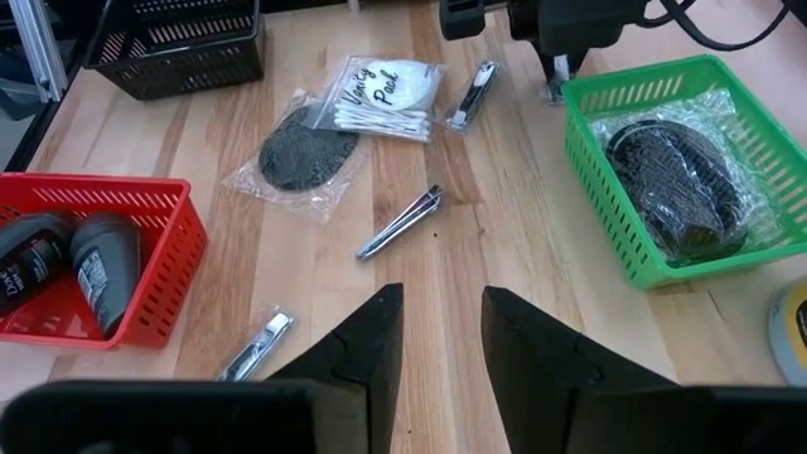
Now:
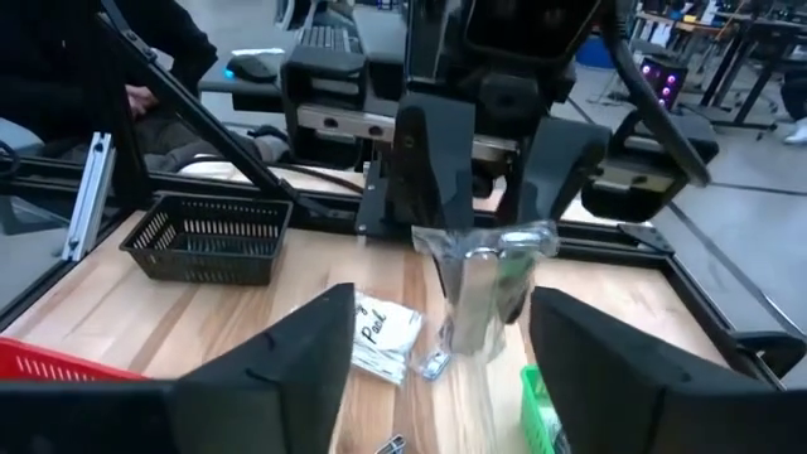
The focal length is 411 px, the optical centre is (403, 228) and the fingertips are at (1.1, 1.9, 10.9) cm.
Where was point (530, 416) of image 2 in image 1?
[575, 137]
